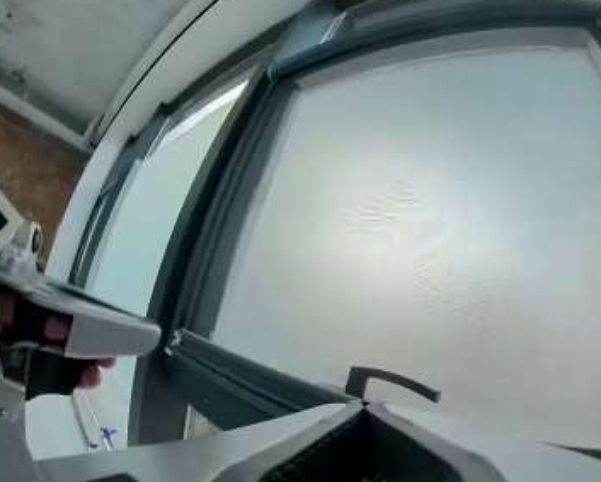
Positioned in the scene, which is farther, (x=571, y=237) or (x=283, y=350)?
(x=283, y=350)

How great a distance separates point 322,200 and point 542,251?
391 mm

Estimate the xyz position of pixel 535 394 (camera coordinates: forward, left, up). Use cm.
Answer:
(18.2, -26.1, -17.2)

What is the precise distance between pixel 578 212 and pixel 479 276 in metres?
0.174

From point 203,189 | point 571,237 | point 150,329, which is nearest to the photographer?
point 150,329

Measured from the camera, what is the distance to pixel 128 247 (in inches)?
50.19

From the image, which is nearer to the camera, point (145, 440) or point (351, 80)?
point (145, 440)

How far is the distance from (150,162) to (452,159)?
182.8cm

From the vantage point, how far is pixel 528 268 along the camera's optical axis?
24.4cm

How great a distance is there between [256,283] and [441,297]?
0.368 m

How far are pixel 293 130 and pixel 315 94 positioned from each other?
13.9 cm

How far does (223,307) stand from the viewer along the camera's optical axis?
579mm

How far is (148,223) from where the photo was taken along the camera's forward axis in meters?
1.148

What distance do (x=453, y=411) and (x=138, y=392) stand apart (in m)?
0.624

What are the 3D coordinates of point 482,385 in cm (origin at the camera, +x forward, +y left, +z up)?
(22.5, -21.1, -17.1)

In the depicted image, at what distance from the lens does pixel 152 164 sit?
160.3 centimetres

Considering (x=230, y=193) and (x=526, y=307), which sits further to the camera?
(x=230, y=193)

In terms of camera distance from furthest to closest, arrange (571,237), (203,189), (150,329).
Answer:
(203,189) > (571,237) > (150,329)

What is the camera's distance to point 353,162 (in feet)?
1.675

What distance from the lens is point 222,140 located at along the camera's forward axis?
0.670 metres

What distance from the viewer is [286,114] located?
0.736m

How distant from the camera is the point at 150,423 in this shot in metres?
0.479

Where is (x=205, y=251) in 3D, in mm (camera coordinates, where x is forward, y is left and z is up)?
(583, 213, -20)
